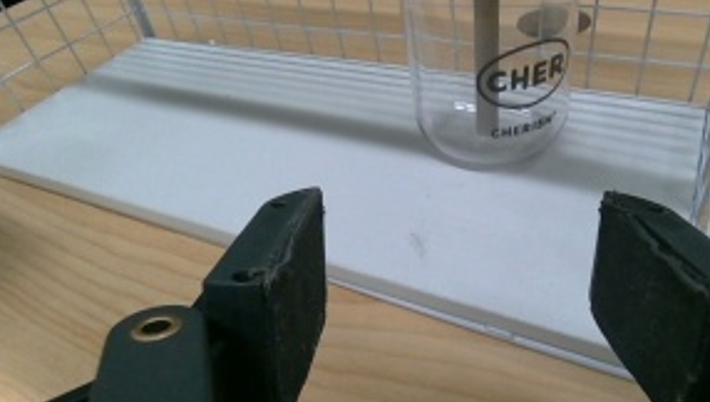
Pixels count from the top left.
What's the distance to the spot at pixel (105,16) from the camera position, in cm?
53.4

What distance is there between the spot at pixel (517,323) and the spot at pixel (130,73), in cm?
32.2

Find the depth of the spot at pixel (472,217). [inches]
8.6

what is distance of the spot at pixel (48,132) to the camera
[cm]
34.4

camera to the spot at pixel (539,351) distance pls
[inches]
7.2

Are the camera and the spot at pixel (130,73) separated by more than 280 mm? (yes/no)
yes

